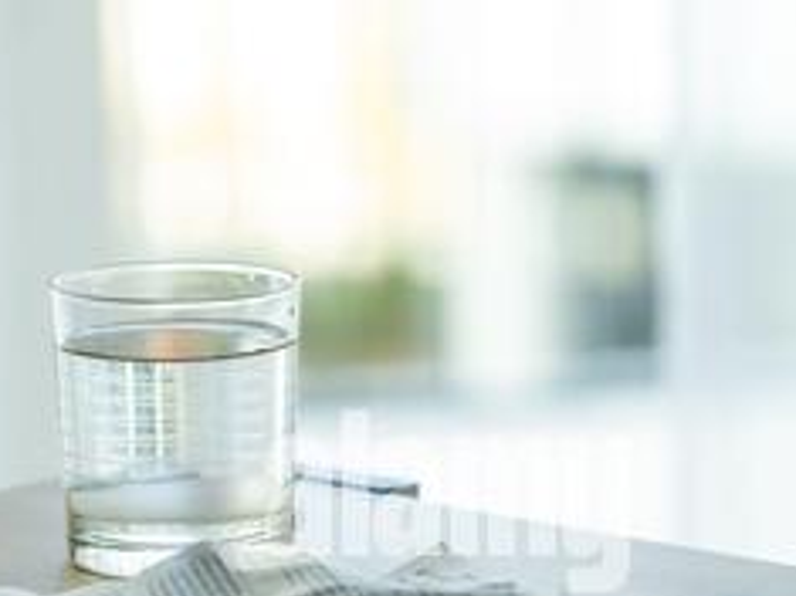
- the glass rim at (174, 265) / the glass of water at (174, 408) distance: 78 mm
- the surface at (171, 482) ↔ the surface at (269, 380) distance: 42 mm
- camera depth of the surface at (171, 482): 1117 mm
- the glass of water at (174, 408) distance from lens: 1117 mm
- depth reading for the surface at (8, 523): 1176 mm
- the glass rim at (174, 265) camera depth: 1179 mm
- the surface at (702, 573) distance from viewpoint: 1096 mm
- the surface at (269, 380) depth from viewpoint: 1126 mm
